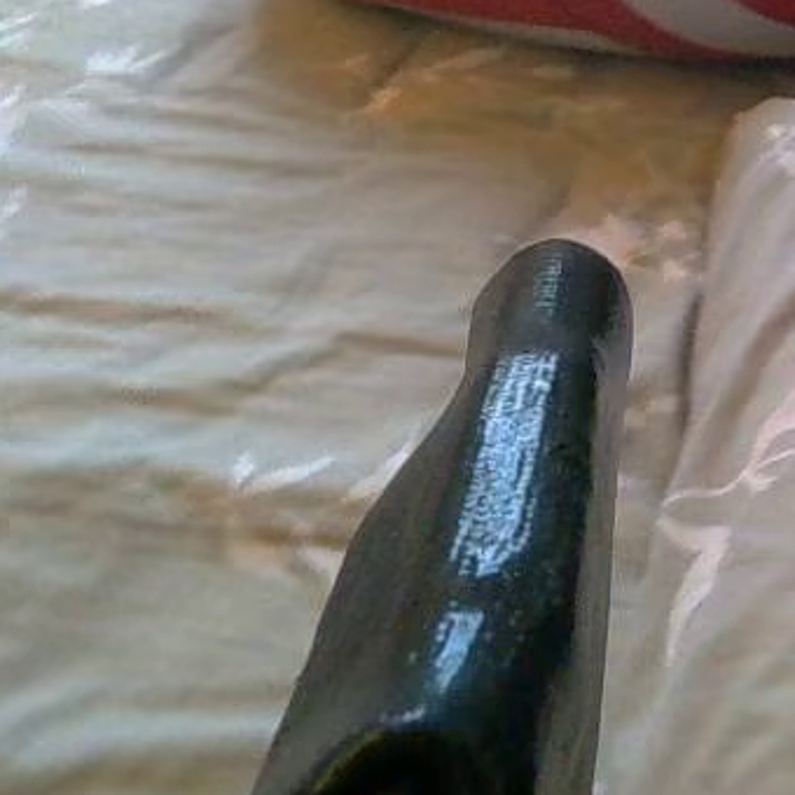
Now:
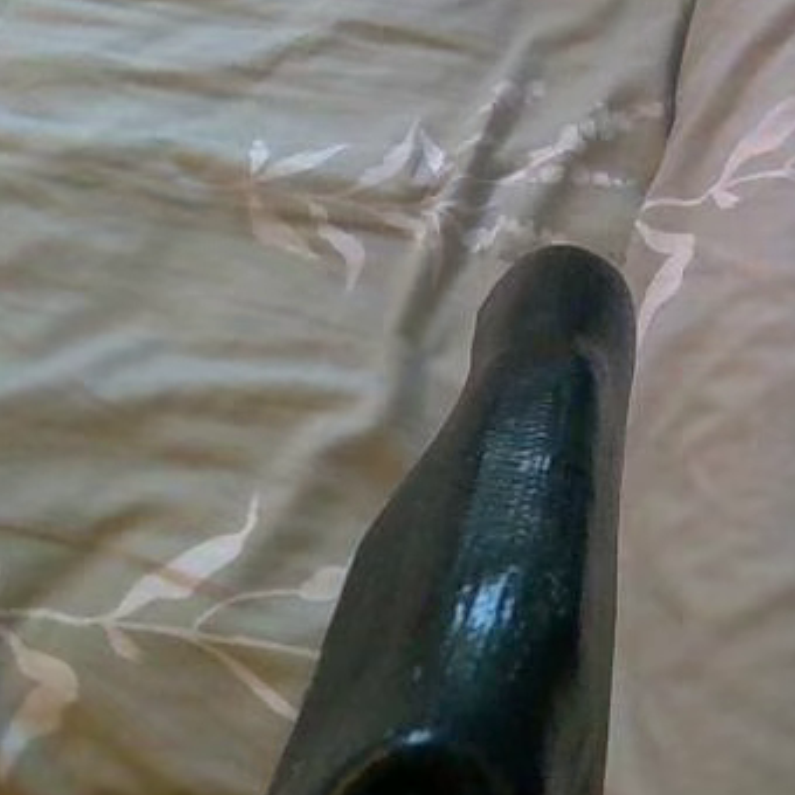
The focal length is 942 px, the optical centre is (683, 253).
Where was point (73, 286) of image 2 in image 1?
[9, 627]
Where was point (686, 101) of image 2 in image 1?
[701, 393]
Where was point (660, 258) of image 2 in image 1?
[690, 555]
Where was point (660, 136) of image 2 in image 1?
[676, 431]
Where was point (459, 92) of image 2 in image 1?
hidden
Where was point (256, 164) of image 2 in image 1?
[238, 479]
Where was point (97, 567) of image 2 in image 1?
out of view
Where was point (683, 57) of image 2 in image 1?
[694, 351]
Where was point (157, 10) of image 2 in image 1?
[156, 330]
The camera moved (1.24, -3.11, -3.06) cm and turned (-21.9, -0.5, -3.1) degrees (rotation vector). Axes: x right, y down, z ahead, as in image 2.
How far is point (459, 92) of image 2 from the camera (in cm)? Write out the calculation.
In image 1: hidden, so can't triangulate
Estimated depth ~ 51.2 cm
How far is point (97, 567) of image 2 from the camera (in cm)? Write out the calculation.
In image 1: out of view, so can't triangulate
Estimated depth ~ 40.0 cm
